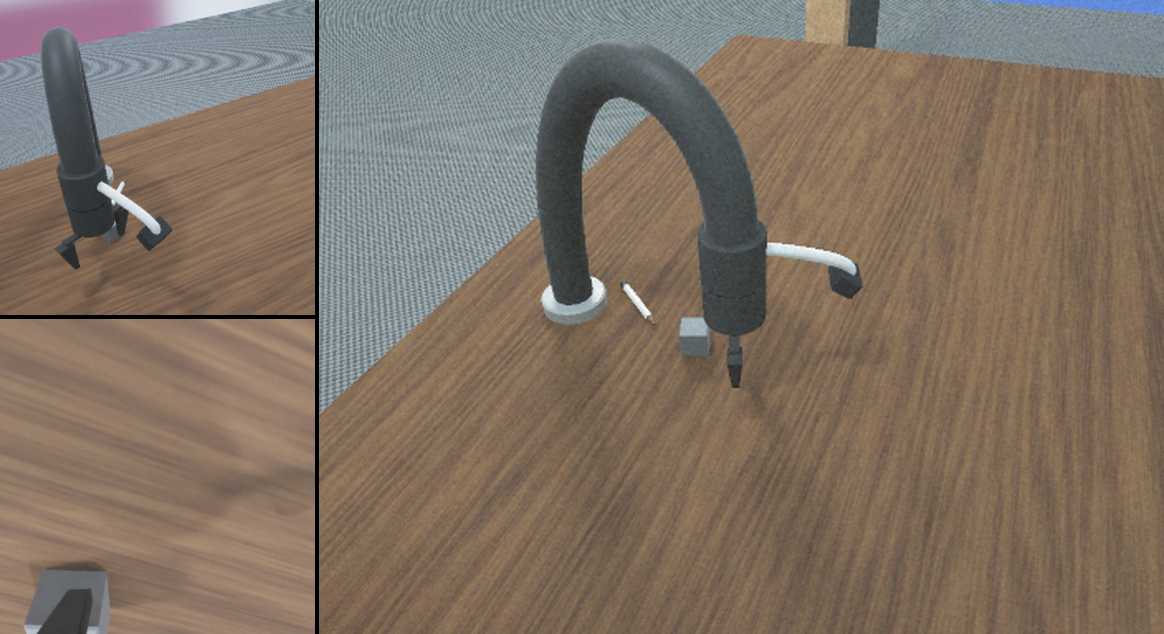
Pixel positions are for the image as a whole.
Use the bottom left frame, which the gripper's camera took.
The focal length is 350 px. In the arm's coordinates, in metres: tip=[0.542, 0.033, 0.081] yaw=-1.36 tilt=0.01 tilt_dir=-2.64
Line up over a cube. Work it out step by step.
Cube: pixel (55, 591)
Where the gripper would land: (195, 522)
Offset right in the picture ≈ -0.072 m
Offset up in the picture ≈ -0.036 m
Picture right, in the arm's axes = (cos(yaw), sin(yaw)) = (cos(-1.36), sin(-1.36)) = (0.209, -0.978)
Picture up, in the arm's axes = (-sin(yaw), cos(yaw)) = (0.978, 0.209)
Move = offset right × picture right + offset up × picture up = -0.072 × (0.209, -0.978) + (-0.036) × (0.978, 0.209) = (-0.050, 0.063) m
Target = tip + move = (0.542, 0.033) + (-0.050, 0.063) = (0.492, 0.096) m
Length of the move = √((-0.050)² + 0.063²) = 0.080 m
Lined up before the move (within 0.02 m)? 0.080 ≥ 0.02, so no
